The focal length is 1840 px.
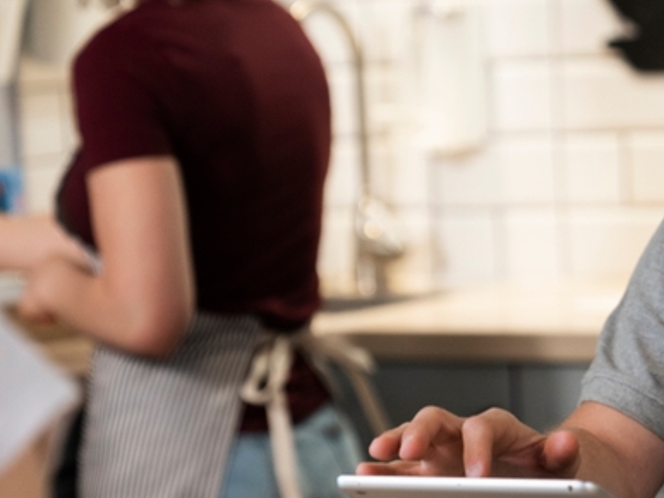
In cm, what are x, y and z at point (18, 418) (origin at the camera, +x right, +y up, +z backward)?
(-12, -6, -71)

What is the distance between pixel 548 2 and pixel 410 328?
848 millimetres

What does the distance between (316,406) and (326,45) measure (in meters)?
1.59

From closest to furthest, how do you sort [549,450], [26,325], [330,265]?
[549,450] → [26,325] → [330,265]

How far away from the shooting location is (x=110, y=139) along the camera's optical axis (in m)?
2.12

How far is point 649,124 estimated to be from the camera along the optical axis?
11.1ft

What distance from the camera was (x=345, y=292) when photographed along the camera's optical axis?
3.67 meters

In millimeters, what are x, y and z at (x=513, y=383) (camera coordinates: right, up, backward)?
(288, -214, -2902)

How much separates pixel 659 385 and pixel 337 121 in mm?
2199

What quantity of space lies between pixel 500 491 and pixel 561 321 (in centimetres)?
176

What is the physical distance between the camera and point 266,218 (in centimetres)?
225

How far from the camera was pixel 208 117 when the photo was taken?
2.17 metres

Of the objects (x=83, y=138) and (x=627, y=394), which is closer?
(x=627, y=394)

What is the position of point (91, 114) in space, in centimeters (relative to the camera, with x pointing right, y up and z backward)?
(-27, 15, -214)

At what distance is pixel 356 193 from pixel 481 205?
1.04ft

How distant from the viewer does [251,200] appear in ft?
7.31

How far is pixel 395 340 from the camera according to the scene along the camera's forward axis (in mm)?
2962

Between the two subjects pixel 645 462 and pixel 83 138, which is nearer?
pixel 645 462

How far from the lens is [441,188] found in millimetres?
3659

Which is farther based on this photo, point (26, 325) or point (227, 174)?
point (26, 325)

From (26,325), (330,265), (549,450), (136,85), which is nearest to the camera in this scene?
(549,450)

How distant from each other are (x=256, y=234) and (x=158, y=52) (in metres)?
0.26

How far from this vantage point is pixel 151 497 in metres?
2.25
